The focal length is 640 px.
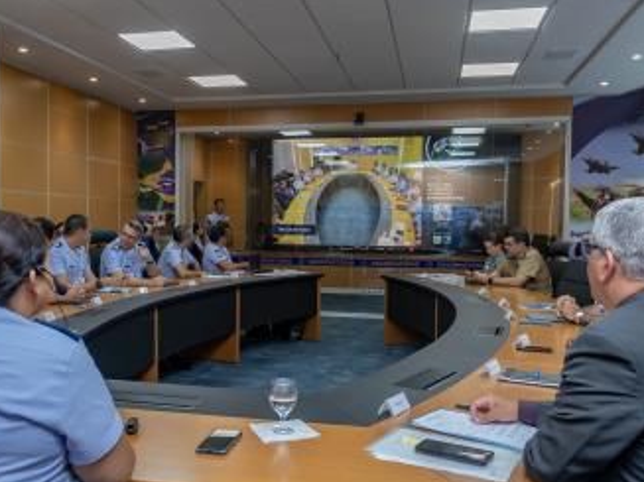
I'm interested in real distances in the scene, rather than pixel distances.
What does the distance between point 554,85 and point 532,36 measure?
2472mm

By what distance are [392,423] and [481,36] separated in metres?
5.39

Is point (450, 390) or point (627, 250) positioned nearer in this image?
point (627, 250)

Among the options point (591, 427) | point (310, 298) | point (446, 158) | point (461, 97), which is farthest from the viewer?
point (446, 158)

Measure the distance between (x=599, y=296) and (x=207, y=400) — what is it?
48.5 inches

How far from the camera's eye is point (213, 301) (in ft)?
18.4

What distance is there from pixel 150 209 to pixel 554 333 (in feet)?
26.2

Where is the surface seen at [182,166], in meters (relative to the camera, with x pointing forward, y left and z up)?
(10.45, 2.30, 1.22)

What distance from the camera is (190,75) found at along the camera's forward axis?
8161 mm

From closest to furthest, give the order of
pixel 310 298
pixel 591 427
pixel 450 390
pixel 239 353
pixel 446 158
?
pixel 591 427, pixel 450 390, pixel 239 353, pixel 310 298, pixel 446 158

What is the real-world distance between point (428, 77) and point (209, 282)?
414 centimetres

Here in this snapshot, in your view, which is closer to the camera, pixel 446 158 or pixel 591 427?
pixel 591 427

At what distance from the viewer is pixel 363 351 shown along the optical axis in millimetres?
6671

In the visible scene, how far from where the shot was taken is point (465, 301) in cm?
480

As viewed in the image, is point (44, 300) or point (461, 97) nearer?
point (44, 300)

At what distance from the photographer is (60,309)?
3934mm

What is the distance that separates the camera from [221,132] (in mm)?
10572

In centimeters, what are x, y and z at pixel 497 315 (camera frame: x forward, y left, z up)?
(410, -109, -47)

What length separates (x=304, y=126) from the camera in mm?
10293

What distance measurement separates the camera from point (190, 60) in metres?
7.35

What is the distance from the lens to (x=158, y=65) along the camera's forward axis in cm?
758

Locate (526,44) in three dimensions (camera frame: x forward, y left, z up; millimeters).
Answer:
(6782, -2069, 1998)

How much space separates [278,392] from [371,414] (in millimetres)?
317
